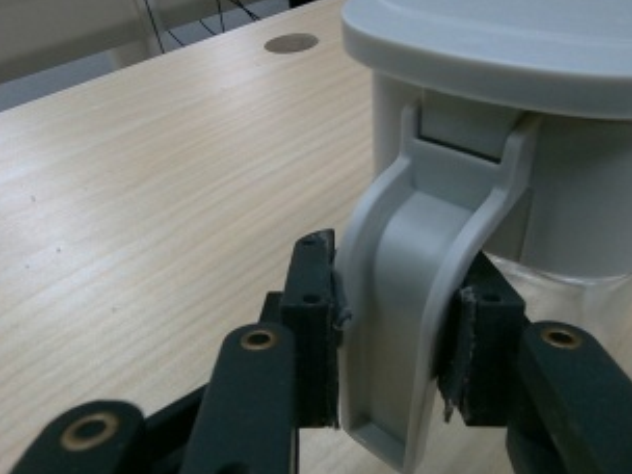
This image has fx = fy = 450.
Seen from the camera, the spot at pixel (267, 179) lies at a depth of 9.7 inches.
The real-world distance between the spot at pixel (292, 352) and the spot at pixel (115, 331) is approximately 5.4 inches.
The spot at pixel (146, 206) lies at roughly 9.5 inches from the camera.
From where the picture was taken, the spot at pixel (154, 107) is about 13.0 inches away.
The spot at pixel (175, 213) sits 9.2 inches from the camera.
